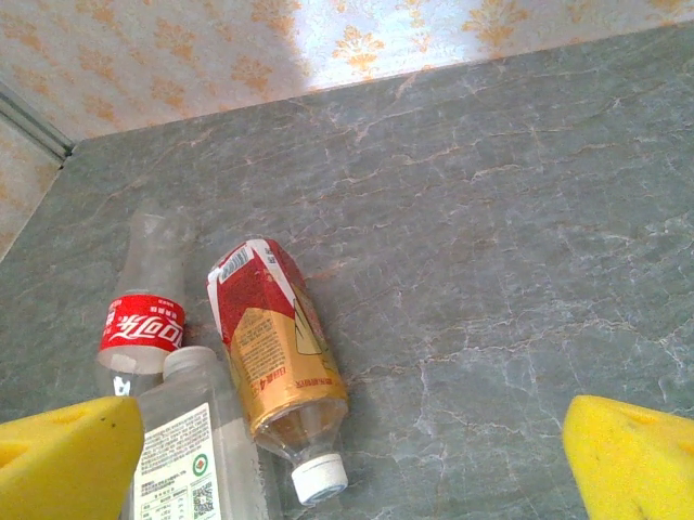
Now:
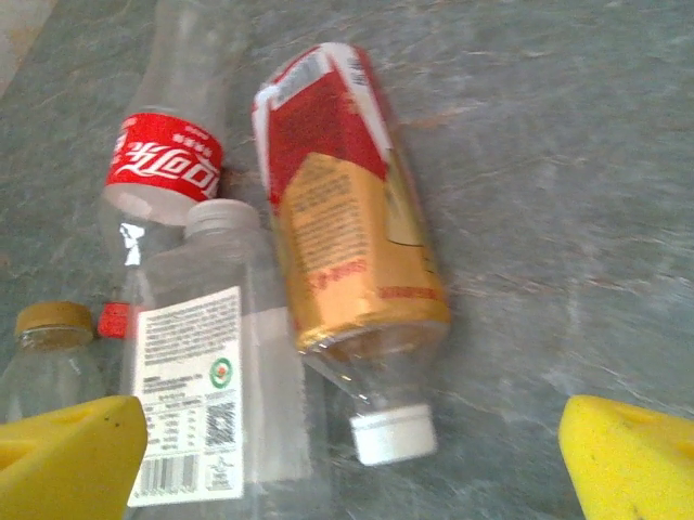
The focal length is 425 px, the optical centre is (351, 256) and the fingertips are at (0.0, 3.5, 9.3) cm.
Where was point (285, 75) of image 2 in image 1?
[226, 261]
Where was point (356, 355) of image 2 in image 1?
[286, 427]
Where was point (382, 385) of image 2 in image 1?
[306, 445]
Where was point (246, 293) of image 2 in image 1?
[213, 406]
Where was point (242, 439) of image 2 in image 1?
[219, 505]
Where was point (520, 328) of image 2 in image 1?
[395, 397]
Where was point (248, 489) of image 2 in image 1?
out of view
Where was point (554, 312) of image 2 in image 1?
[413, 382]
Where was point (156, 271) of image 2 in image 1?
[144, 405]
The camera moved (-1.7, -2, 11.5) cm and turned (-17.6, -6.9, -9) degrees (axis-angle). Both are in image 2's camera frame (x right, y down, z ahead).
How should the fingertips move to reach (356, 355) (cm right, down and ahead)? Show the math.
Same point in image 1: (286, 427)
Lens distortion: small
Corrected for the turn = (286, 427) rotated by (17.6, 6.9, 9) degrees = (326, 280)
Parallax in y = 280 - 355 = -75 px
Pixels from centre = 280 - 256 = 24 px
Depth = (focal length * move down - pixels from centre * move ahead) / parallax = (425 * (-2) - 24 * 11.5) / (-75) = (-850 - 276) / (-75) = -1126 / (-75) = 15.0 cm
Right of the camera = (x - centre x) * depth / focal length = (356 - 351) * 15.0 / 425 = 0.2 cm
Down from the camera = (y - centre y) * depth / focal length = (355 - 256) * 15.0 / 425 = 3.5 cm
Offset = (right, down, depth) - fingertips = (0.2, 3.5, 15.0) - (0.0, 3.5, 9.3) = (0.2, 0.0, 5.7) cm
Would the fingertips close on that exact spot? no
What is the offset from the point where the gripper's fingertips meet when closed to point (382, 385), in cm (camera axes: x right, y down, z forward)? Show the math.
Same point in image 1: (306, 445)
Lens distortion: small
Corrected for the turn = (306, 445) rotated by (17.6, 6.9, 9) degrees = (342, 298)
Parallax in y = 298 - 385 = -87 px
Pixels from centre = 298 - 256 = 42 px
Depth = (focal length * move down - pixels from centre * move ahead) / parallax = (425 * (-2) - 42 * 11.5) / (-87) = (-850 - 483) / (-87) = -1333 / (-87) = 15.3 cm
Right of the camera = (x - centre x) * depth / focal length = (382 - 351) * 15.3 / 425 = 1.1 cm
Down from the camera = (y - centre y) * depth / focal length = (385 - 256) * 15.3 / 425 = 4.6 cm
Offset = (right, down, depth) - fingertips = (1.1, 4.6, 15.3) - (0.0, 3.5, 9.3) = (1.1, 1.1, 6.0) cm
Would the fingertips close on that exact spot? no
